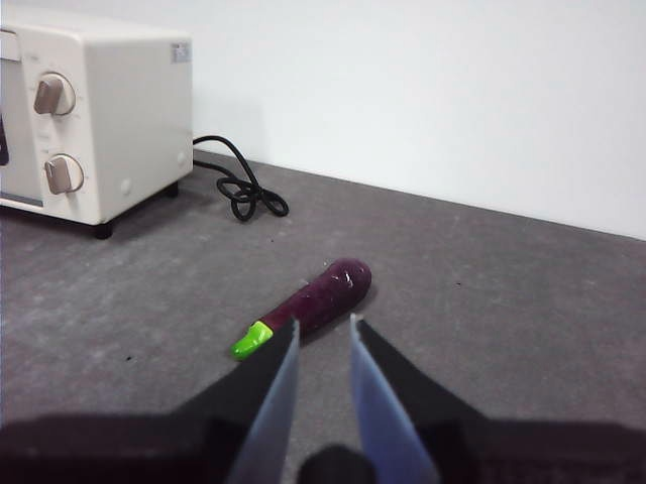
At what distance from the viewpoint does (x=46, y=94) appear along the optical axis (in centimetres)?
39.8

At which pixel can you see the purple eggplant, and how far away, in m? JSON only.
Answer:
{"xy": [321, 293], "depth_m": 0.394}

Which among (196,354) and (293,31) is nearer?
(196,354)

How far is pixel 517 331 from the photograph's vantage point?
448 mm

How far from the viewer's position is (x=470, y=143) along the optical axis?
2.372 feet

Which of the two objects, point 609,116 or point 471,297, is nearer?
point 471,297

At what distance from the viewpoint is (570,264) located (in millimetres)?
605

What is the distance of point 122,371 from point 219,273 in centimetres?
15.2

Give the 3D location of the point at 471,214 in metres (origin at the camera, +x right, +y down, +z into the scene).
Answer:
(0.226, -0.042, 0.730)

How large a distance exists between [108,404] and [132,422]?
28.5 cm

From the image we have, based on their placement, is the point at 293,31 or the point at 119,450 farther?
the point at 293,31

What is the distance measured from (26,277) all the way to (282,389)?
41.7 cm

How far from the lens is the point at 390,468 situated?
0.068m

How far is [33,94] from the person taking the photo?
40.9 cm

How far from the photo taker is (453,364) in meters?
0.388

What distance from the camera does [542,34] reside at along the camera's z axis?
0.638 m

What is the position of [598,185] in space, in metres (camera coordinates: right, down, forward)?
(0.410, -0.086, 0.703)

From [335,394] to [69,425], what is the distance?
0.962ft
